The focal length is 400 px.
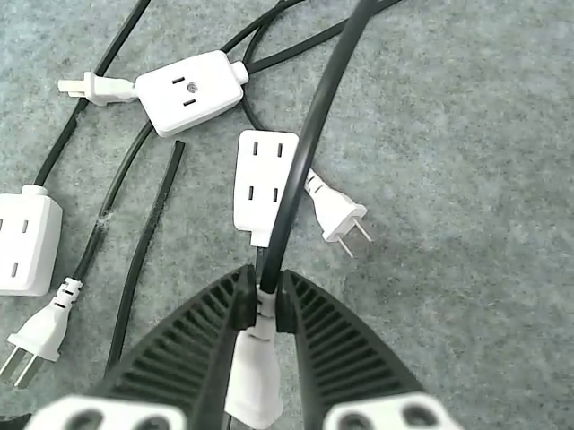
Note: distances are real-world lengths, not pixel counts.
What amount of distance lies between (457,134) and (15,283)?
23.5 cm

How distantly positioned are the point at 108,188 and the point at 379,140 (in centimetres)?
15.2

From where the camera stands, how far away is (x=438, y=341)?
19.3 centimetres

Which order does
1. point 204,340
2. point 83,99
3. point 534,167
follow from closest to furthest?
point 204,340
point 534,167
point 83,99

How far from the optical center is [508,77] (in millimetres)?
227

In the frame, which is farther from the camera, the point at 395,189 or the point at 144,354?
the point at 395,189

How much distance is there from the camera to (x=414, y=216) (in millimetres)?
210

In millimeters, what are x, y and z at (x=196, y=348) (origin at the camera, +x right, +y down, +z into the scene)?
(-23, 31, 94)

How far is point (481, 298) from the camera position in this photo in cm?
19.7

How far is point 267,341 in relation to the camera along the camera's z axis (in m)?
0.135

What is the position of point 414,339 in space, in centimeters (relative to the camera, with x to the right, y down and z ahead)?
(5.7, 5.9, 19.4)

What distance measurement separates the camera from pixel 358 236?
0.684 ft

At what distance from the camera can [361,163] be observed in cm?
21.9

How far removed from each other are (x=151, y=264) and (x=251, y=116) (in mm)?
97

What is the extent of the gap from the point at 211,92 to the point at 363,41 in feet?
0.317

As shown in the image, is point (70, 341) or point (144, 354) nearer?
point (144, 354)

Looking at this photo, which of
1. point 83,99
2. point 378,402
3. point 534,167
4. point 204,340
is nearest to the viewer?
point 378,402

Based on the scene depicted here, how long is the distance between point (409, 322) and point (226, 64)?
16.2 centimetres

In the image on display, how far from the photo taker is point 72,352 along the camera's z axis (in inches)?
7.96

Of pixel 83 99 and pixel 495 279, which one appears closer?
pixel 495 279

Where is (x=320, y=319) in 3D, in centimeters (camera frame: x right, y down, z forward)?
(0.7, 2.7, 10.7)

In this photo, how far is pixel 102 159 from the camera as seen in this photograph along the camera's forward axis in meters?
0.229

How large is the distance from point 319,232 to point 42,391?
15.8 cm
